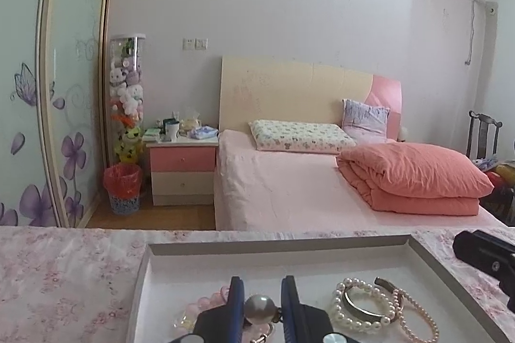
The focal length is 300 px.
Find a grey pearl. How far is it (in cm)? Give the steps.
Pixel: (259, 309)
Endpoints: (260, 294), (260, 325)
Size in pixels = 325 - 294 = 31 px
Physical size ≈ 1.3 cm
Distance = focal length * physical size / size in pixels = 300 * 1.3 / 31 = 12.6 cm
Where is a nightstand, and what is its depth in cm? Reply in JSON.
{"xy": [182, 166], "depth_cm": 185.5}
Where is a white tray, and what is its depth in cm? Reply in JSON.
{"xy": [177, 274], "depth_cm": 29.6}
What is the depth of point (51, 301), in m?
0.236
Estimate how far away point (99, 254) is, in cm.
31.9
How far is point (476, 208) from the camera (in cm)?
121.5
